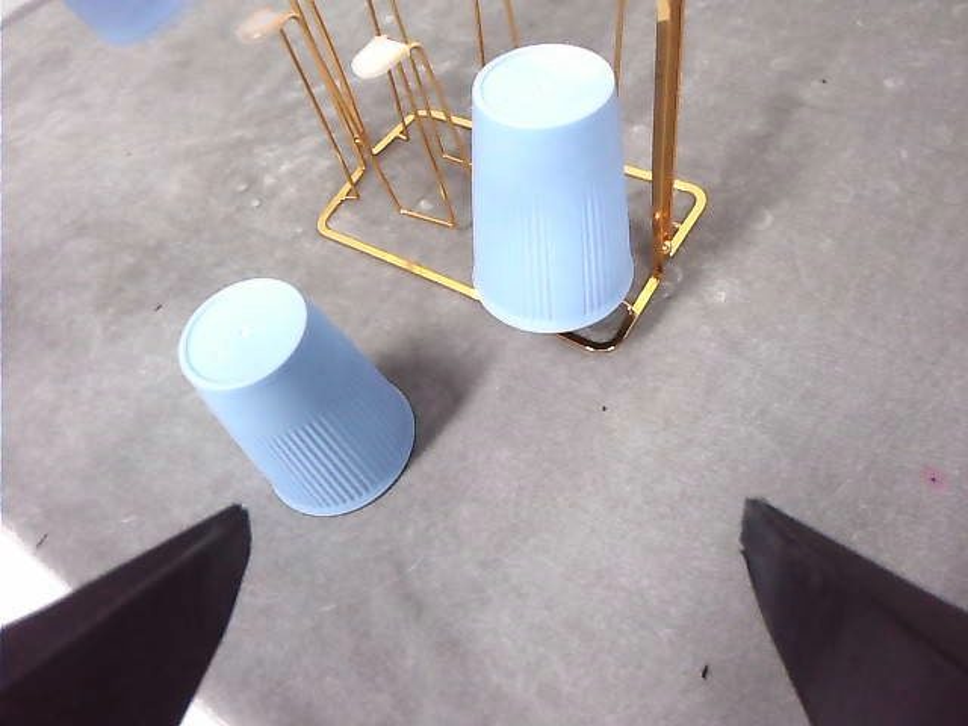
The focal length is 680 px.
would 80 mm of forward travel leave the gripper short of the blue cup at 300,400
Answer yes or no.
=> Yes.
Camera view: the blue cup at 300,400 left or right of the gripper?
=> Left.
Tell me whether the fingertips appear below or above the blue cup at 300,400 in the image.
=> Below.
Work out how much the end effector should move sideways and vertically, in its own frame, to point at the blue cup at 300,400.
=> Left 81 mm; down 44 mm.
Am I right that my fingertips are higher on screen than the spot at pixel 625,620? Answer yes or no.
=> Yes.
